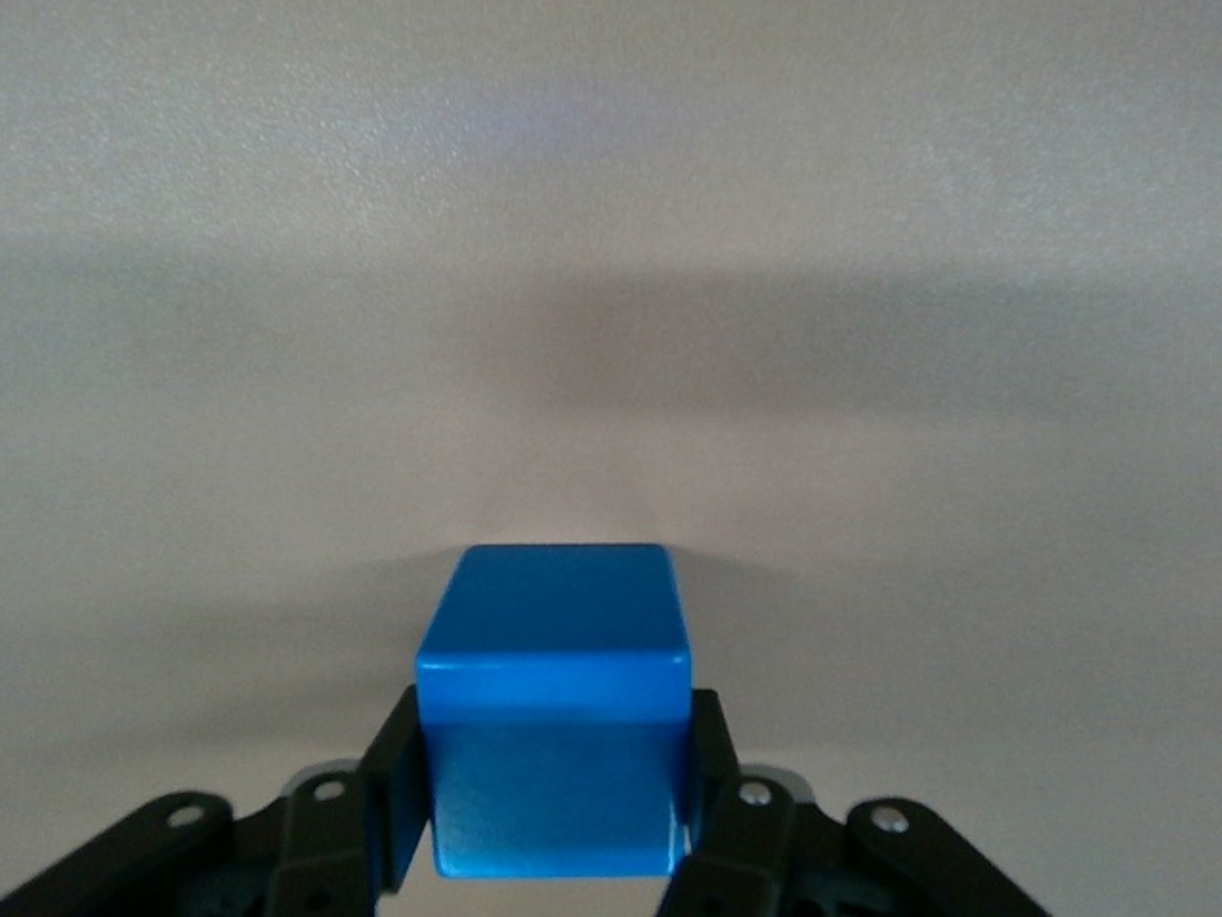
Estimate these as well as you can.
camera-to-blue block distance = 5 inches
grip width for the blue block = 2 inches
